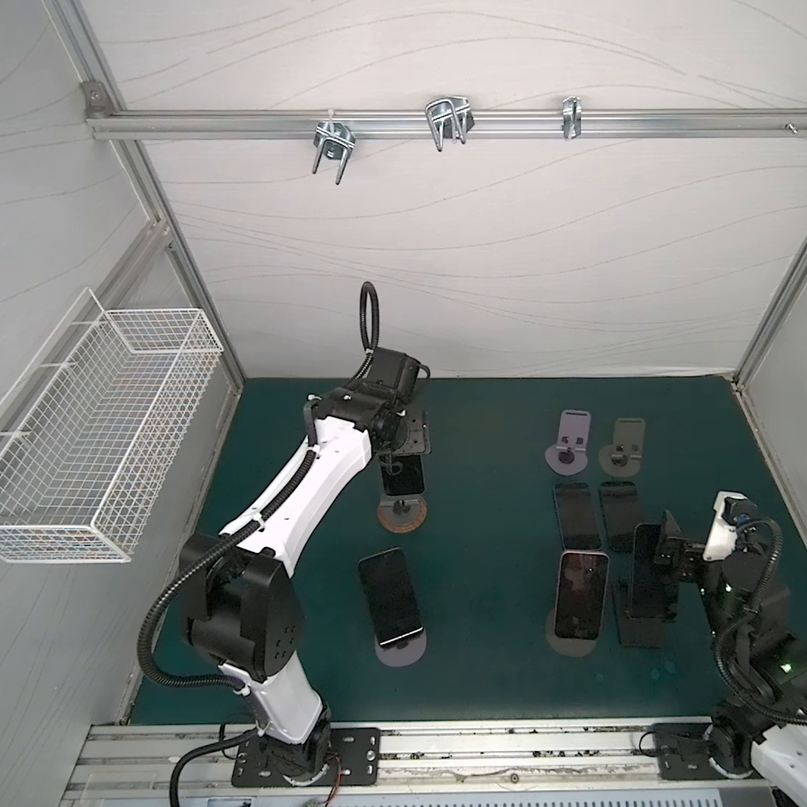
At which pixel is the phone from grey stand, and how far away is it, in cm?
(616, 497), 103.7 cm
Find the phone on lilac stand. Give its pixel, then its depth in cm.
(579, 524), 99.3 cm
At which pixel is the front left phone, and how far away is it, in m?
(396, 613), 0.798 m
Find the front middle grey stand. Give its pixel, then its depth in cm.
(576, 648), 85.2 cm
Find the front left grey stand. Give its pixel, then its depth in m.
(405, 654), 0.849 m
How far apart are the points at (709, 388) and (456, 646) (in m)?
0.842
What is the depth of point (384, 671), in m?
0.837
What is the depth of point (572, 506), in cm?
102.3
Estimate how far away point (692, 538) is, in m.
0.715
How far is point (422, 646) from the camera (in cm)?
85.1
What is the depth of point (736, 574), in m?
0.590
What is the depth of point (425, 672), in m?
0.850
